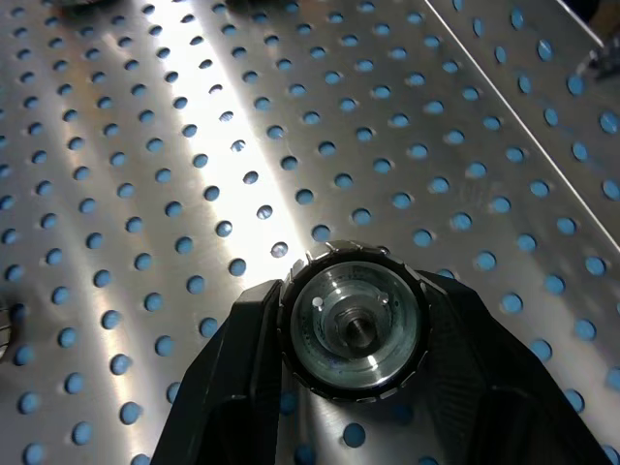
Q: How far into the scene is the roller at x=356, y=325, counting from the camera in mm?
A: about 92 mm
Q: Which of the surface at x=298, y=328 and the surface at x=96, y=261 is at the front, depth-wise?
A: the surface at x=298, y=328
Q: I'd like the distance from the camera to the surface at x=164, y=349. [mm]
A: about 121 mm
Q: Work out how far the surface at x=430, y=251 is from the camera's viewpoint. [mm]
A: about 125 mm
Q: What's the range from the camera to the surface at x=201, y=274 in mm?
A: about 129 mm
Q: Estimate depth: the surface at x=355, y=58. [mm]
A: about 159 mm
Q: Tell me the distance from the viewpoint to the surface at x=303, y=117. [mm]
A: about 150 mm
Q: For the log: distance between the surface at x=355, y=58 and the surface at x=430, y=251 in mm?
A: about 89 mm
